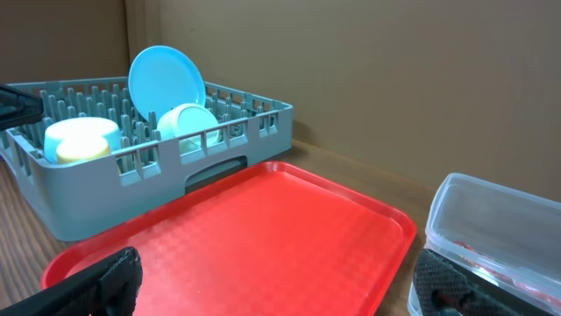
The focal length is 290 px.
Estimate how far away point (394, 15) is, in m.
0.532
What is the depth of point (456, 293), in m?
0.073
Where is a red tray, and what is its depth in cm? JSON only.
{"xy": [273, 244], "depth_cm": 37.5}
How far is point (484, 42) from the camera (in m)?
0.464
